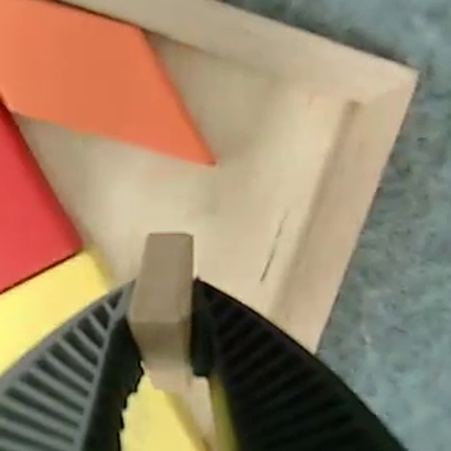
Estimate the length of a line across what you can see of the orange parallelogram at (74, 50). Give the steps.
Actual size ≈ 2.5 cm
Edge pixels: (53, 122), (87, 12)
Size in pixels = √((87 − 53)² + (122 − 12)²) = 115 px
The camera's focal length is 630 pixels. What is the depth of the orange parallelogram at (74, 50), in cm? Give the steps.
Distance from the camera = focal length × actual size ÷ size in pixels = 630 × 2.5 ÷ 115 = 13.7 cm
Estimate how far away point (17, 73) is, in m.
0.139
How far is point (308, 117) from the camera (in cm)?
14.8
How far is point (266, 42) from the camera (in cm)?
13.7
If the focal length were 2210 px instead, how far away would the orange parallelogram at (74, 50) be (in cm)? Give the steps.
Distance from the camera = focal length × actual size ÷ size in pixels = 2210 × 2.5 ÷ 115 = 48.0 cm
